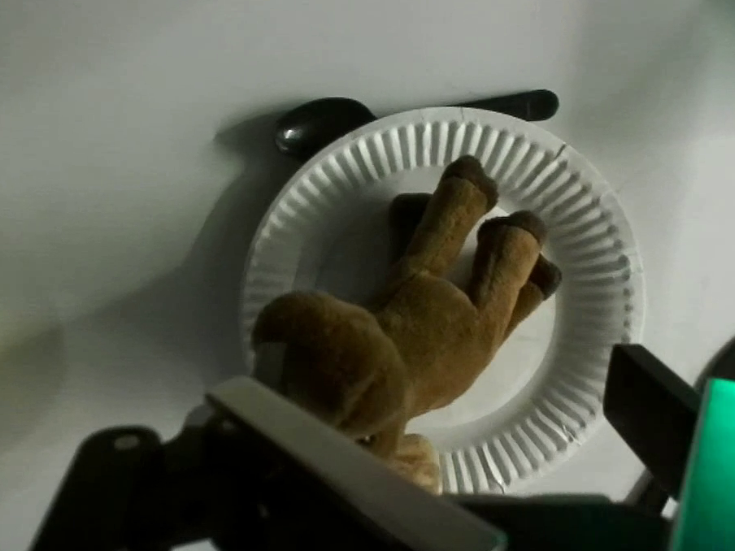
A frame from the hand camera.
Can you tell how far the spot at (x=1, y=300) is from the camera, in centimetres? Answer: 34.3 cm.
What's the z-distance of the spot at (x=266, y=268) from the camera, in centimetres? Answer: 33.0 cm.
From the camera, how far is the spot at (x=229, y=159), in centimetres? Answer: 33.7 cm.
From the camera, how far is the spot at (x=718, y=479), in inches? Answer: 3.7 in.
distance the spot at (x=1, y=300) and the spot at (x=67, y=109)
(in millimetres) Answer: 119 mm.
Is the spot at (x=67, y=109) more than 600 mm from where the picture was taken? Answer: No.
